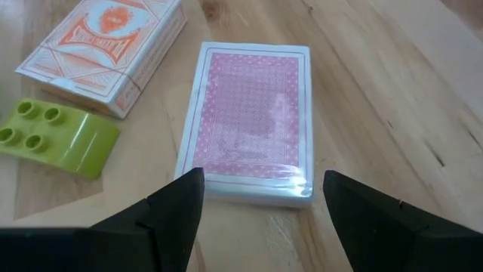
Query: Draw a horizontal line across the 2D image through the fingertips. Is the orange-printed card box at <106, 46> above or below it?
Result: Above.
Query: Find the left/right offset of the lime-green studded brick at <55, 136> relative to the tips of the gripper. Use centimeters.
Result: Left: 10.7 centimeters.
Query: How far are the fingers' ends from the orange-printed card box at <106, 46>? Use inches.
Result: 5.1 inches.
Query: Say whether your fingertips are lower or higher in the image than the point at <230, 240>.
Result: Higher.
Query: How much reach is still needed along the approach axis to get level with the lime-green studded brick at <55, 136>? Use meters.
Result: 0.022 meters.
